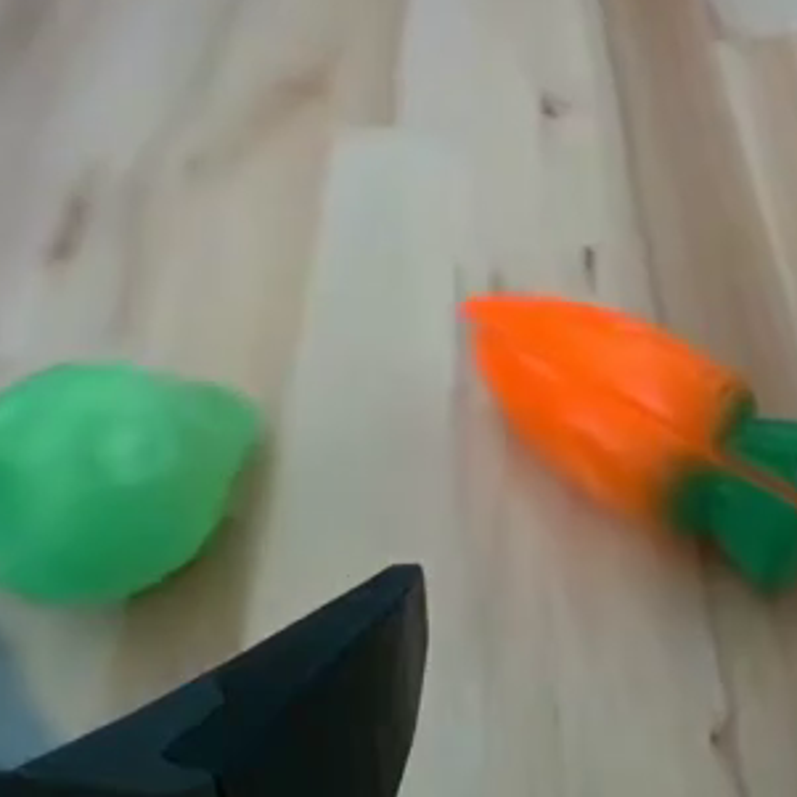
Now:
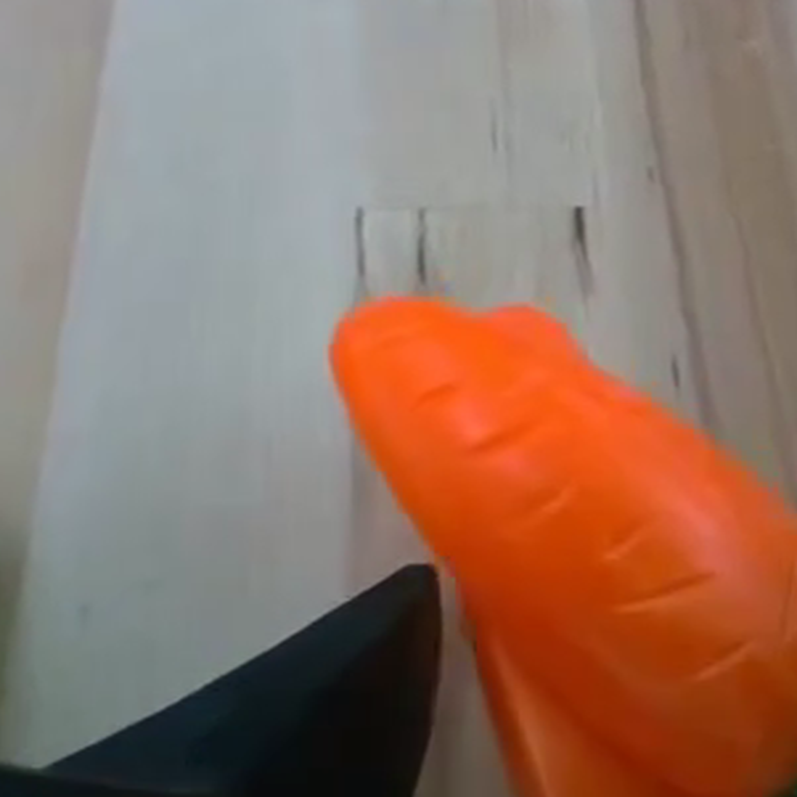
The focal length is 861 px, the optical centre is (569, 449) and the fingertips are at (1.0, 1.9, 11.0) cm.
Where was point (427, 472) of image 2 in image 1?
[500, 368]
